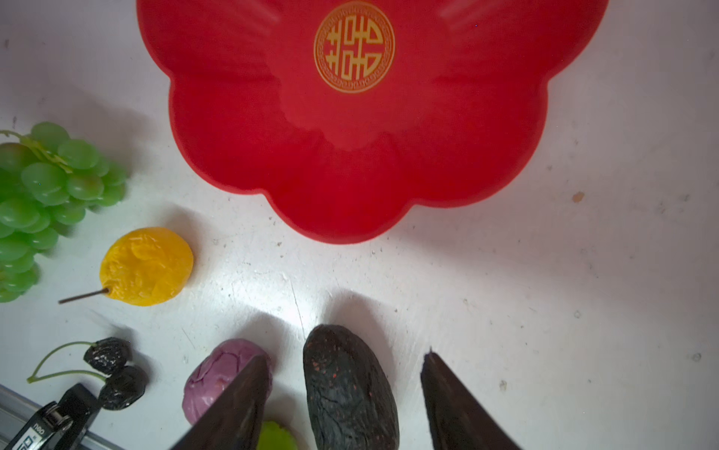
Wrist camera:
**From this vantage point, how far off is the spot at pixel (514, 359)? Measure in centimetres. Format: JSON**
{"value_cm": 18.4}

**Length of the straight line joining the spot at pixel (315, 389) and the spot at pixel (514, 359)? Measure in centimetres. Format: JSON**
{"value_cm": 14.5}

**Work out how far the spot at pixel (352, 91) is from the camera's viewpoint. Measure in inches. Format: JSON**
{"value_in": 7.4}

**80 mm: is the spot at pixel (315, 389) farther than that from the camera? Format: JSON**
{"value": true}

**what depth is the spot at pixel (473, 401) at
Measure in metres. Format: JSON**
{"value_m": 0.069}

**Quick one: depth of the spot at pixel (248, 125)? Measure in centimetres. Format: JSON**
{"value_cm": 18.0}

